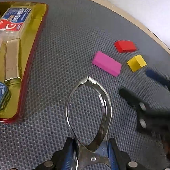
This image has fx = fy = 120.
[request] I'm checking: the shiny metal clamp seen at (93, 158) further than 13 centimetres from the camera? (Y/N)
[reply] N
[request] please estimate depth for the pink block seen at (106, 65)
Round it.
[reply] 22 centimetres
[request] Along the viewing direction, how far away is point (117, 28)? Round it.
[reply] 32 centimetres
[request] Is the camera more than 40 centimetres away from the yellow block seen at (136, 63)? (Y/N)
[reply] N
